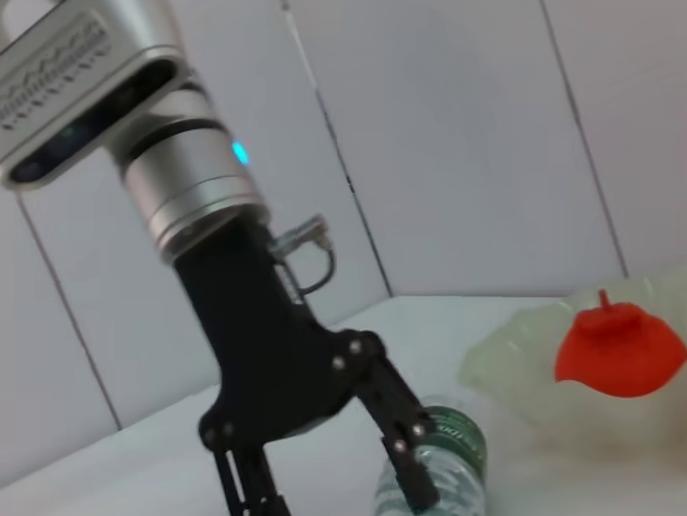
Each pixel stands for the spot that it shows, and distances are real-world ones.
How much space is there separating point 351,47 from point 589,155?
363mm

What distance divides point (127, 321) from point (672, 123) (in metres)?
0.64

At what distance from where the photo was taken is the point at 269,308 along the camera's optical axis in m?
0.36

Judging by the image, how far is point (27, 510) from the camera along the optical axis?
764 mm

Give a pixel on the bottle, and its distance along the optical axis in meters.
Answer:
[459,499], 0.415 meters

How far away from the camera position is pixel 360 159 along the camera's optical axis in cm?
106.6

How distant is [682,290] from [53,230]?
0.67 m

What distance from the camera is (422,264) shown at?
1.05 meters

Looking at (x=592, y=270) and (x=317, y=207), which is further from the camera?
(x=317, y=207)

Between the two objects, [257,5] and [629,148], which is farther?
[257,5]

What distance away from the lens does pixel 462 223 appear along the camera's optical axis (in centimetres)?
94.9

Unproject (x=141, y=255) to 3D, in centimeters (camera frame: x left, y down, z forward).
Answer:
(24.8, -0.3, 96.1)

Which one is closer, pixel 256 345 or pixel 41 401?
pixel 256 345

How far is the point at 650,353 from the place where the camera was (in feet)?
1.60

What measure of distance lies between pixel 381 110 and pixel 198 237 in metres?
0.66

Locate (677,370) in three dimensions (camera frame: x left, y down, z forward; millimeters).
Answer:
(-203, 68, 478)

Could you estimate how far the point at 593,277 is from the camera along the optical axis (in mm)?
813

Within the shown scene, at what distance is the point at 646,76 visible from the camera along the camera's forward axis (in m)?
0.68
